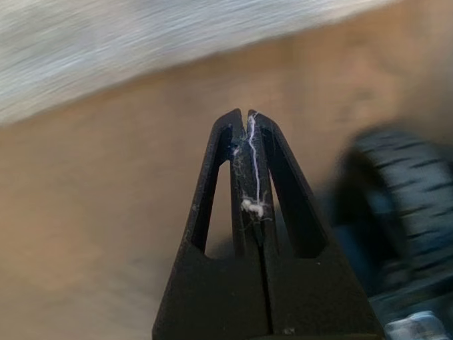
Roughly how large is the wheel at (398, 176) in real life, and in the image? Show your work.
True span ≈ 12.9 cm
Edge pixels: (377, 129), (432, 251)
Span in pixels = sqrt((432 - 377)^2 + (251 - 129)^2) = 134 px
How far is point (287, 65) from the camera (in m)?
0.39
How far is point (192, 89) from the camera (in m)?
0.38
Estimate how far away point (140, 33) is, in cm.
30.6
